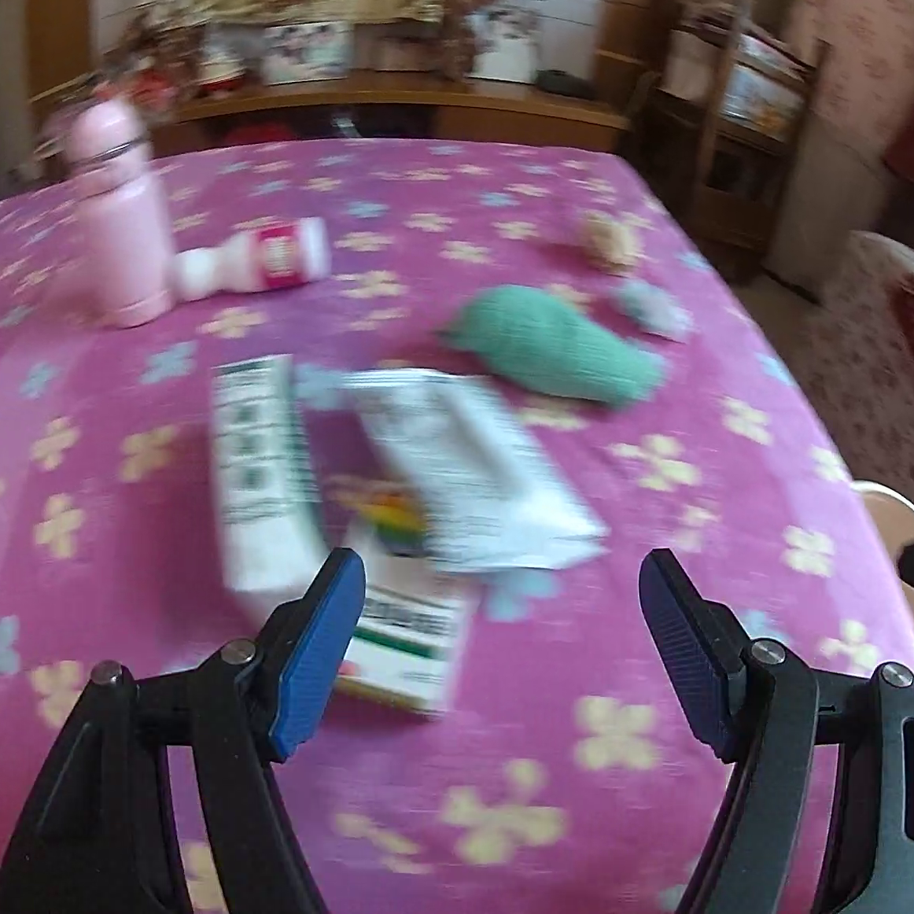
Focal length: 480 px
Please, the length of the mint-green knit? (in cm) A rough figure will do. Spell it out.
twelve centimetres
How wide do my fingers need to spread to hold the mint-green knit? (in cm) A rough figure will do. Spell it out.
six centimetres
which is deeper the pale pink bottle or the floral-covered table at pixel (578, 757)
the pale pink bottle
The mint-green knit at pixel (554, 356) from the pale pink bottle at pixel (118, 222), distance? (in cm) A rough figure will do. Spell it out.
thirty centimetres
